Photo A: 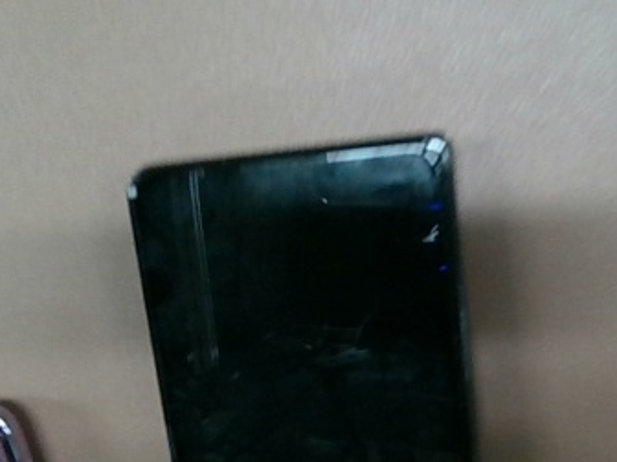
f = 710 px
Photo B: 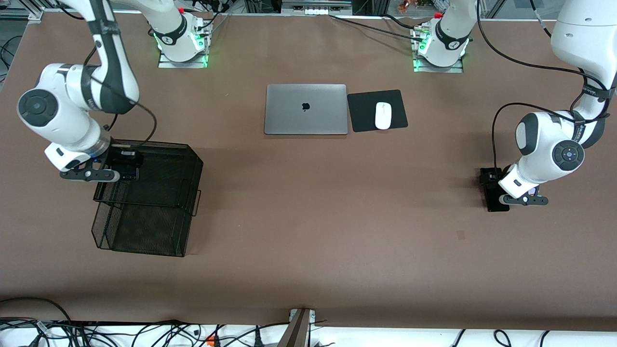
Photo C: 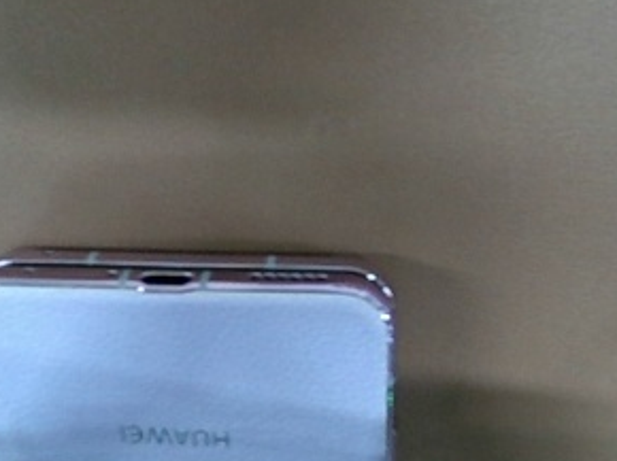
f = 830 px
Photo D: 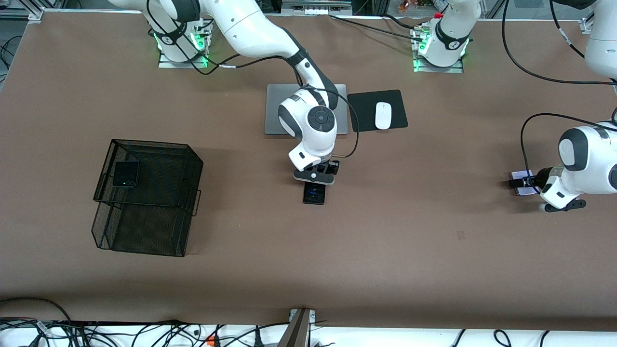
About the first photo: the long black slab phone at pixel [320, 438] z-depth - 0.152 m
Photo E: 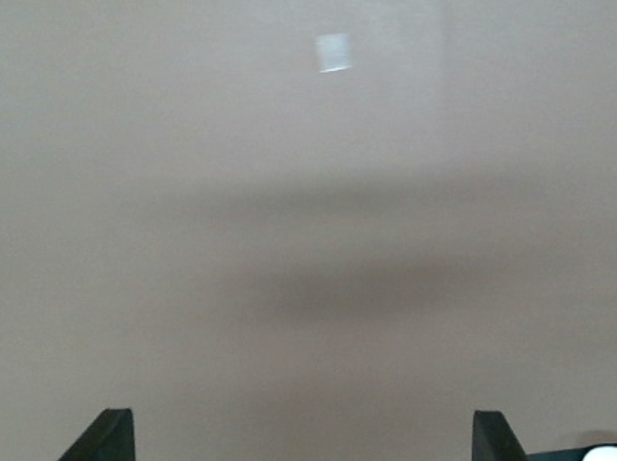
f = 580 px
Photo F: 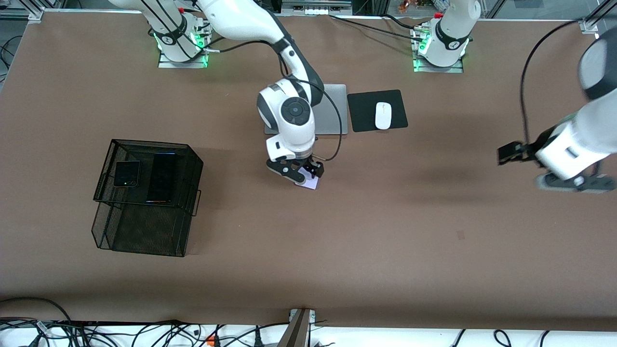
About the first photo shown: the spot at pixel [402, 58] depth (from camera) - 0.153 m
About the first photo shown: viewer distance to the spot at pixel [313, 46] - 0.156 m
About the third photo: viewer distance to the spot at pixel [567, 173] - 0.139 m
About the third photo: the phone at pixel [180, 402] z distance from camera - 0.141 m
